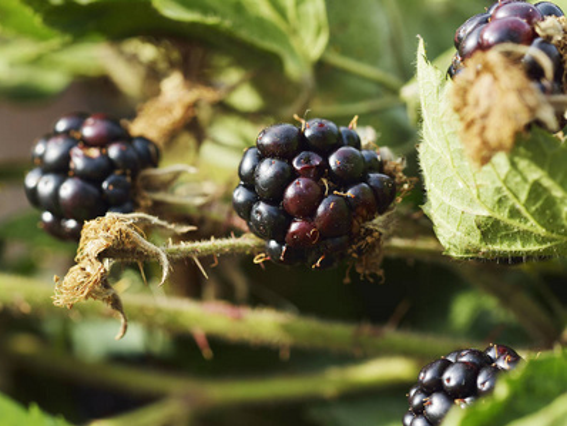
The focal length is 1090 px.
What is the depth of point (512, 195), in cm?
12.5
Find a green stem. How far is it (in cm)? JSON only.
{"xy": [222, 386], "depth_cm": 19.4}
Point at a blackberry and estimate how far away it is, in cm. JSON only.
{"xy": [311, 191], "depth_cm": 13.2}
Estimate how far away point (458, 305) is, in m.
0.205
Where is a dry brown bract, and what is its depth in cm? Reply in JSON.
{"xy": [107, 247], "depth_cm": 13.5}
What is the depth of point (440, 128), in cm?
12.8
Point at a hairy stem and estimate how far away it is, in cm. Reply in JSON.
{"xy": [191, 315], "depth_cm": 17.6}
